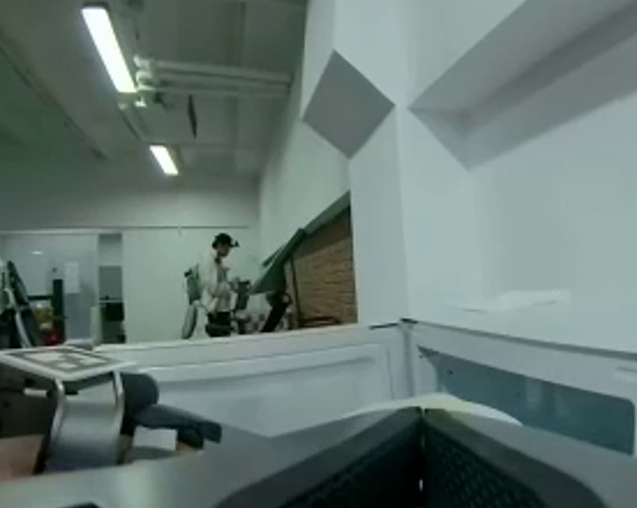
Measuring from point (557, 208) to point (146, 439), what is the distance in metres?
0.686

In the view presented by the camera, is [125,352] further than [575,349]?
Yes

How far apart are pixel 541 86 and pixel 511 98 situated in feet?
0.304

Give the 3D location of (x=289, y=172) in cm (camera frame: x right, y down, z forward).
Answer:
(-26.9, -72.0, 311.7)

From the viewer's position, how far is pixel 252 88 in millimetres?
3289

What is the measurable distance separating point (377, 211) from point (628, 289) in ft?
2.199

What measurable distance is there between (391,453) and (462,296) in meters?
0.782

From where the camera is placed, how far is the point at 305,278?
3266 millimetres

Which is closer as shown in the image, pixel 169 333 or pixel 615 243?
pixel 615 243

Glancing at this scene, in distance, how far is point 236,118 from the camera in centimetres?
447.4

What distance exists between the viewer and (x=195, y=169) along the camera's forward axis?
5.674 meters

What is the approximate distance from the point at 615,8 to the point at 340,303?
2.091 m

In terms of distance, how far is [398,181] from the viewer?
2.694 feet

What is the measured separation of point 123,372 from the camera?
0.191 meters

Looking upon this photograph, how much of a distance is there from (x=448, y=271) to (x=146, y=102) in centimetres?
374.4

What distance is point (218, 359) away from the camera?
39.6 cm

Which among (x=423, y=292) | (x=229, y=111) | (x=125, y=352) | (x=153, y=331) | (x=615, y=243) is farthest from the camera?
(x=153, y=331)

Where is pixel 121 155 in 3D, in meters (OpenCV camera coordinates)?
(-3.258, -1.521, 5.561)

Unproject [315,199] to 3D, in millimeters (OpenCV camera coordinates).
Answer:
(-26, -325, 2118)

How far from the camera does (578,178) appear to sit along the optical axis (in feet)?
1.635

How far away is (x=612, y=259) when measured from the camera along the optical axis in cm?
43.6

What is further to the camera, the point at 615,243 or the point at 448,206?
the point at 448,206

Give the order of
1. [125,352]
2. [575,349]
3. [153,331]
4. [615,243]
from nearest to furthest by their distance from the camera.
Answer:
1. [575,349]
2. [125,352]
3. [615,243]
4. [153,331]
